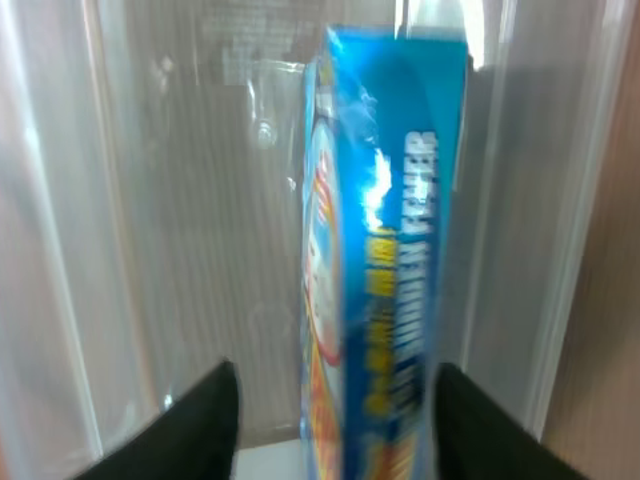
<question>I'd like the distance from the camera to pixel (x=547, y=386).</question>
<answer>Around 27.3 centimetres.</answer>
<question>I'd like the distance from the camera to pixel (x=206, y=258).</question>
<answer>Around 18.8 centimetres.</answer>
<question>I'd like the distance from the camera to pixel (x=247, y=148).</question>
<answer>Around 17.7 centimetres.</answer>
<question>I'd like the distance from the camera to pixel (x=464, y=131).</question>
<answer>Around 20.0 centimetres.</answer>
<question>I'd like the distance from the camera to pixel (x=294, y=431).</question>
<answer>Around 23.0 centimetres.</answer>
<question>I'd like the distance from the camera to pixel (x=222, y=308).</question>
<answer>Around 19.7 centimetres.</answer>
